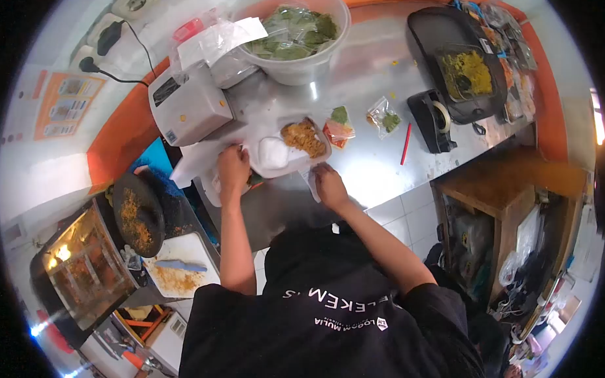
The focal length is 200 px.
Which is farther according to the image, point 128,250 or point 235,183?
point 128,250

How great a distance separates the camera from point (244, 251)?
407mm

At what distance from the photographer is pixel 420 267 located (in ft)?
1.076

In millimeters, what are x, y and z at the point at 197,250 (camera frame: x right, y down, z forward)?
(-395, 229, 651)

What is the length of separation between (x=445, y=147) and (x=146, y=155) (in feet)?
3.501

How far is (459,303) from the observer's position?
252mm

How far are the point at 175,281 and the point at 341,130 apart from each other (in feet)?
3.060

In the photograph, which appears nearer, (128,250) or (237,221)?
(237,221)

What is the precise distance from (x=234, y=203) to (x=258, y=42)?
15.74 inches

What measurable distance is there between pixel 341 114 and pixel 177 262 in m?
0.839

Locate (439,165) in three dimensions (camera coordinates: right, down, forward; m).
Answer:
(0.473, -0.082, 0.570)

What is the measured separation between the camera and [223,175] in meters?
0.421

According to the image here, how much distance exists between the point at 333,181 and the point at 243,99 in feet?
1.543

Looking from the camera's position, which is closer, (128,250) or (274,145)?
(274,145)

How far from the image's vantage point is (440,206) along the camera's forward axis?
4.520 feet

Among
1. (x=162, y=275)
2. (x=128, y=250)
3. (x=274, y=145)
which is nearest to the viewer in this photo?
(x=274, y=145)

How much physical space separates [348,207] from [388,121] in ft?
0.960

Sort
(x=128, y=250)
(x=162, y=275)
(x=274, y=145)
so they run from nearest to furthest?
(x=274, y=145), (x=128, y=250), (x=162, y=275)

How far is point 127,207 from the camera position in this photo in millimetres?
601

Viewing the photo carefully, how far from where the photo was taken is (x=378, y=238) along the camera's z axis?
1.354ft

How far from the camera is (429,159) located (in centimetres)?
56.8

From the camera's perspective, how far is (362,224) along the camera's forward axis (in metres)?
0.454

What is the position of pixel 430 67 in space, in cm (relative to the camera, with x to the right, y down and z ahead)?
(44.9, -42.7, 50.0)
